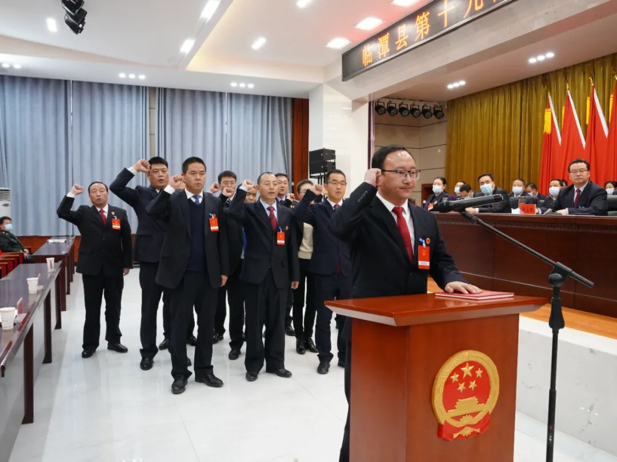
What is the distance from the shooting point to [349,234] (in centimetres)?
173

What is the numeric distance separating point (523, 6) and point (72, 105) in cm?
755

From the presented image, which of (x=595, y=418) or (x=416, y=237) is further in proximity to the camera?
(x=595, y=418)

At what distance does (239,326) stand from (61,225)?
253 inches

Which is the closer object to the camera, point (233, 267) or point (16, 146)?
point (233, 267)

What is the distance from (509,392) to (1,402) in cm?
188

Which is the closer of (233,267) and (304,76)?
(233,267)

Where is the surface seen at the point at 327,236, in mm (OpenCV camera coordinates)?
(137, 41, 3477)

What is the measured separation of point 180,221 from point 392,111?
27.8 ft

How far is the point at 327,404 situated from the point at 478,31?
14.6 ft

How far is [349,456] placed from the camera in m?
1.58

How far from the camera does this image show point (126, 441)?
2.37 m

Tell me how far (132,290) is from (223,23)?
387 cm

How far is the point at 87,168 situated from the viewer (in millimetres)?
8938

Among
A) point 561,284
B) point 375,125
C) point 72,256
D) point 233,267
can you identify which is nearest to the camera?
point 561,284

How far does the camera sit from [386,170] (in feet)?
5.71

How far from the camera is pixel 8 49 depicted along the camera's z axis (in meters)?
6.98

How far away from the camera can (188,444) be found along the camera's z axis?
235 cm

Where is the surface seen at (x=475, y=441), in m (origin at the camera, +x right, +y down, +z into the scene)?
(0.48, 0.61, 1.41)

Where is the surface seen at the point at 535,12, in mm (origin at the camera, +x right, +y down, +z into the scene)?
(2189, -2103, 4688)

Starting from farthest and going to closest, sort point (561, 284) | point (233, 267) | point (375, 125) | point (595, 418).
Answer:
point (375, 125) > point (233, 267) > point (595, 418) > point (561, 284)

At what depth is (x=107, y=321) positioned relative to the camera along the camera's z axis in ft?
12.7

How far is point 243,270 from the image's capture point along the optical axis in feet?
10.7
